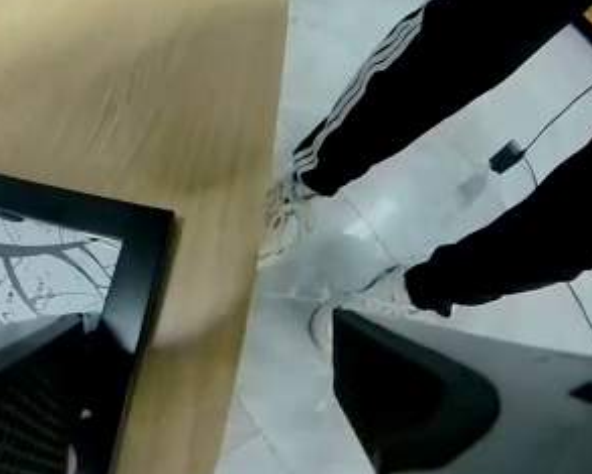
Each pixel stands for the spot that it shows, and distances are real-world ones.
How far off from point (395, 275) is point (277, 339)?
22.7 centimetres

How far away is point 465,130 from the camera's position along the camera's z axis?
83.4 centimetres

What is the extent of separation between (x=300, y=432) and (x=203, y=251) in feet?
1.699

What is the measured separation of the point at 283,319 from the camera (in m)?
0.552

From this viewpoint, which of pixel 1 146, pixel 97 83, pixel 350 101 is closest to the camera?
pixel 1 146

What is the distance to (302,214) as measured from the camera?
1.720ft

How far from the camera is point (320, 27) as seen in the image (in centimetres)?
82.2

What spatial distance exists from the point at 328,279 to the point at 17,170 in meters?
0.541

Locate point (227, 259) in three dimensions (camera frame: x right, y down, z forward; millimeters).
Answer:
(-24, 8, 109)

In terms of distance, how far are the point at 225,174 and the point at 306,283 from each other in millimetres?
477

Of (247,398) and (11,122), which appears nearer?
(11,122)

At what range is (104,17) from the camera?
0.128 meters

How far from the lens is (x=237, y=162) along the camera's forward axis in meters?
0.122

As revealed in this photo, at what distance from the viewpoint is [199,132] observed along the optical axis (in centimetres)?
12.1

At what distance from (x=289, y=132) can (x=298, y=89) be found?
137 mm

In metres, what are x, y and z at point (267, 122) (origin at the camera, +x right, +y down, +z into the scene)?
(-0.011, -0.051, 0.131)

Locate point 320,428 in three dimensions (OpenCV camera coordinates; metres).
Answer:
(0.053, 0.328, 0.517)

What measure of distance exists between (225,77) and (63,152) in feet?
0.279

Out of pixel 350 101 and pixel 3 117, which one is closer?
pixel 3 117

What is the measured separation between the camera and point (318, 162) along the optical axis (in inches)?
17.23

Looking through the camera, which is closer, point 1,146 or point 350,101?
point 1,146

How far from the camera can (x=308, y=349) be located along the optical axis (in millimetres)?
548

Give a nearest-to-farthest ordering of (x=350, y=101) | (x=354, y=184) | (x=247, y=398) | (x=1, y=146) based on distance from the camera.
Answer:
(x=1, y=146) < (x=350, y=101) < (x=247, y=398) < (x=354, y=184)
